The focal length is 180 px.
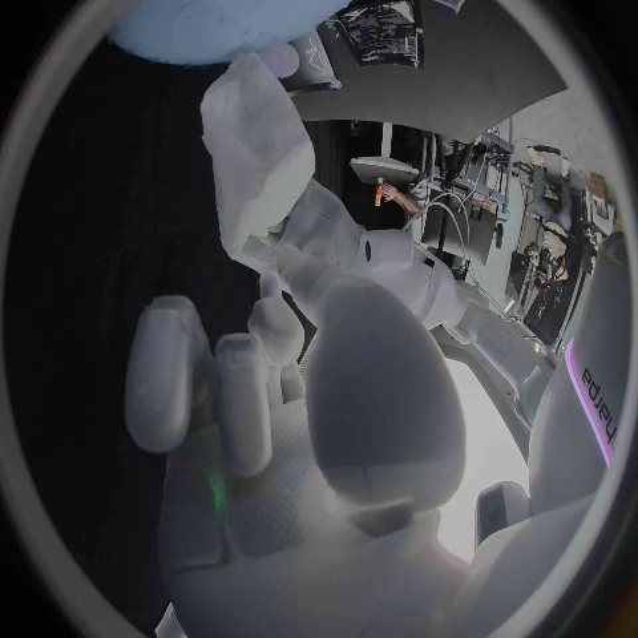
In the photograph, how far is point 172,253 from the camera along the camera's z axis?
0.49 metres

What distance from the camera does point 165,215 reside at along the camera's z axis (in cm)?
42.8

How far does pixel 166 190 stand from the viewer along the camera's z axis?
0.40 meters

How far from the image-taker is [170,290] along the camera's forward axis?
0.51 meters

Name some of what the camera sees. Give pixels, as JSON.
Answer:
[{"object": "mask", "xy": [254, 140]}]
